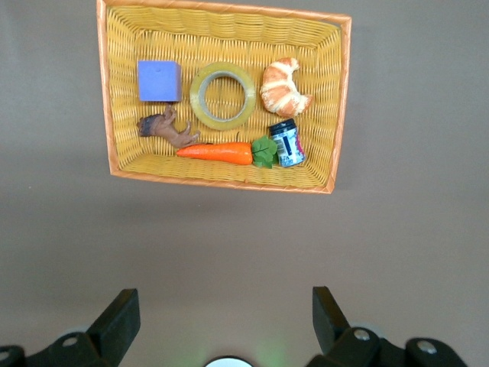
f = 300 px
Question: Robot, how far forward along the gripper's pointing direction is the yellowish tape roll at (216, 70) from your fingertips? (in inches) Return JSON.
Answer: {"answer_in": 13.9}

Question: Before approaching the yellowish tape roll, how far must I move horizontally and vertically to be lined up? (in inches) Return JSON. Positive means left and down.
Answer: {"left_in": 1.4, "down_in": -8.3}

